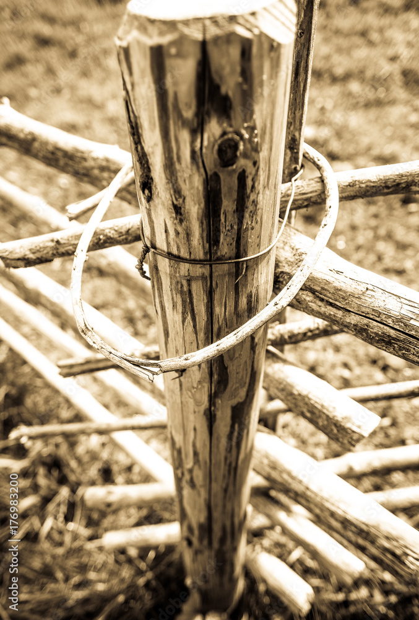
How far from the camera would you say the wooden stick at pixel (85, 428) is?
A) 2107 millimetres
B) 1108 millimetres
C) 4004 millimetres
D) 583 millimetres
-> D
